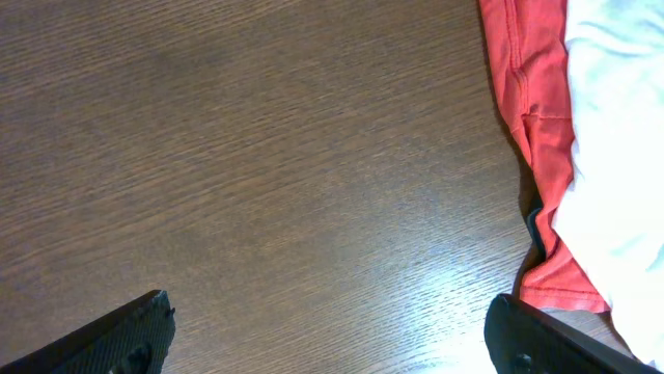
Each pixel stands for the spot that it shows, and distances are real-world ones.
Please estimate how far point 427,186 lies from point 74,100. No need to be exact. 0.23 metres
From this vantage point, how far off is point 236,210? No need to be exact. 0.22 metres
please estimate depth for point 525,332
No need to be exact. 0.08 metres
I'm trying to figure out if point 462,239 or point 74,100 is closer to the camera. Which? point 74,100
